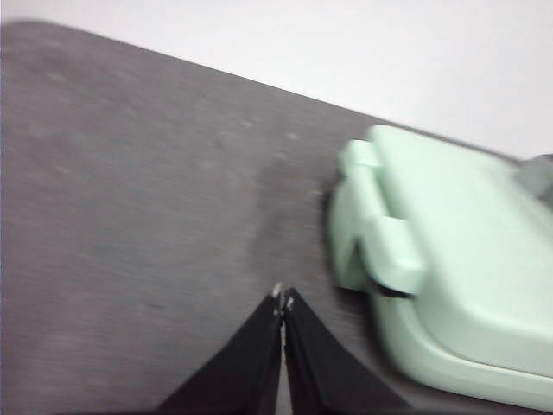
[request] Estimate how far from the lens the mint-green small steamer @ (436, 231) is. Give it in meters.
[reply] 0.25
[request] Which way is the mint-green small steamer @ (436, 231) from the gripper, left or right?
[reply] right
